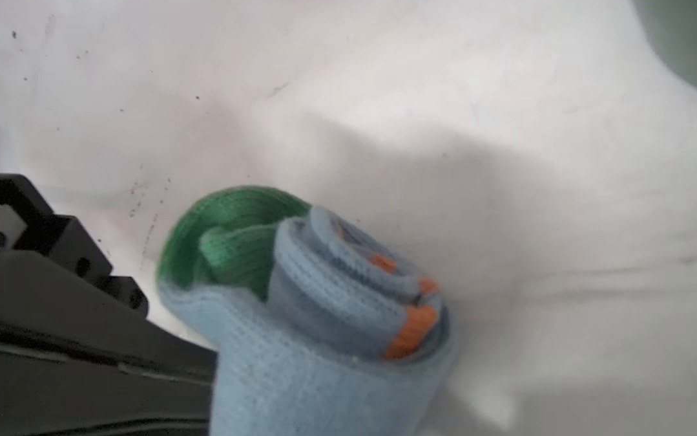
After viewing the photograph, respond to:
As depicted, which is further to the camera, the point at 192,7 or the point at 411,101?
the point at 192,7

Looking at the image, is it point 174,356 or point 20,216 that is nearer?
point 174,356

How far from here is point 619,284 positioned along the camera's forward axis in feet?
0.275

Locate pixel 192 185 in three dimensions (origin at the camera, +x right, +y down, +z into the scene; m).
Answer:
(-0.066, -0.013, 0.194)

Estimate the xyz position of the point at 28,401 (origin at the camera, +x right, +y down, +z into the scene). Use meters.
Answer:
(-0.069, 0.037, 0.097)

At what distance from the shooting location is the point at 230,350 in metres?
0.081

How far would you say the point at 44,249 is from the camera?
14.5cm

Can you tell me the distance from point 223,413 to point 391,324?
3.6 centimetres

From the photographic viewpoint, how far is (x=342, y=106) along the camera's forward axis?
13.6cm

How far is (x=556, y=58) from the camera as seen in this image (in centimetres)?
9.4

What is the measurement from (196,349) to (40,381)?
3.2cm

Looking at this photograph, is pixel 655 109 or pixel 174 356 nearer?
pixel 655 109

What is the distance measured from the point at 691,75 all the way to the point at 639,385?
5.7cm

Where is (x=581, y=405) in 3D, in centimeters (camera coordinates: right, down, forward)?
(5.1, 3.8, 8.9)

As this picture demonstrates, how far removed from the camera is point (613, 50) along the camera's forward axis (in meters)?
0.087

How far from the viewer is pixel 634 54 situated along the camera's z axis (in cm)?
8.4

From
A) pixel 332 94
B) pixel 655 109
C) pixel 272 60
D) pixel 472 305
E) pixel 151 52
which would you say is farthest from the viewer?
pixel 151 52

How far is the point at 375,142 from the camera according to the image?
126 millimetres

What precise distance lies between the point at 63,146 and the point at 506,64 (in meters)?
0.301

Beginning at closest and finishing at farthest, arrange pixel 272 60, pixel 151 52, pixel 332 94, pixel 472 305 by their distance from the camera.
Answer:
pixel 472 305, pixel 332 94, pixel 272 60, pixel 151 52

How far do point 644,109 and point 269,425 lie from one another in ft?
0.302

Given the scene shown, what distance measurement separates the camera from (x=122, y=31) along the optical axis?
0.825ft

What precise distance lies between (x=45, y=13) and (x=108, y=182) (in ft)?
0.567
